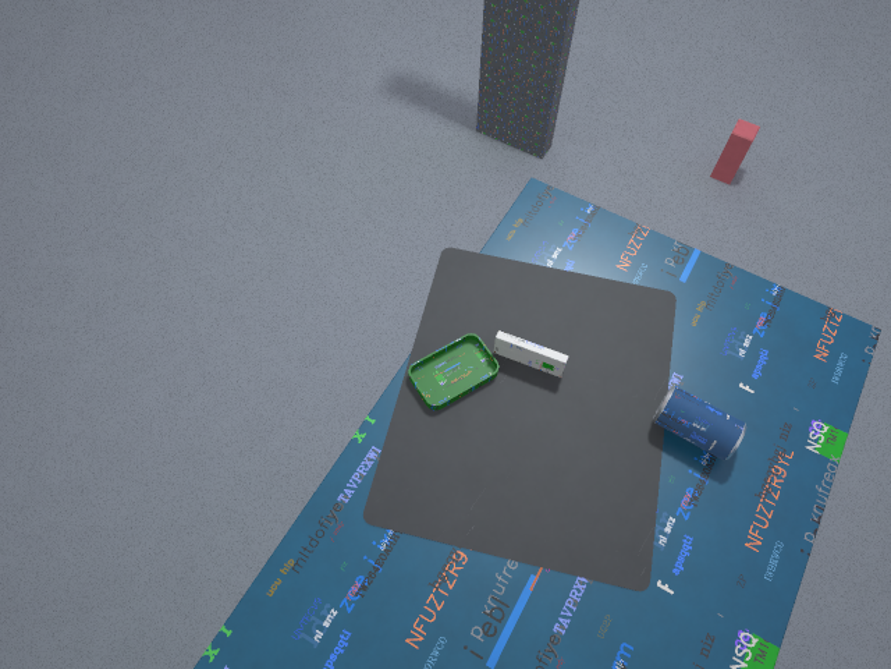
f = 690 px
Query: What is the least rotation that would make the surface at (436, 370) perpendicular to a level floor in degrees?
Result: 90°.
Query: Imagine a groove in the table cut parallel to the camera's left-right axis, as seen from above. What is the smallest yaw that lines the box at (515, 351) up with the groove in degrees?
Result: 23°.
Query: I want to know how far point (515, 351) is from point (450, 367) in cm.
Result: 11.0 centimeters.
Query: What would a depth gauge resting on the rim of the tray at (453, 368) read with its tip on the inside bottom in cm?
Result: 1.6 centimeters.
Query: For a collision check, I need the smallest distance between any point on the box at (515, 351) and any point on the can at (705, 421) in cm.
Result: 15.6 centimeters.
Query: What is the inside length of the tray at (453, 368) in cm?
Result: 12.9 centimeters.
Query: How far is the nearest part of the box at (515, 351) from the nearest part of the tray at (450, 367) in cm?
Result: 1.0 centimeters.
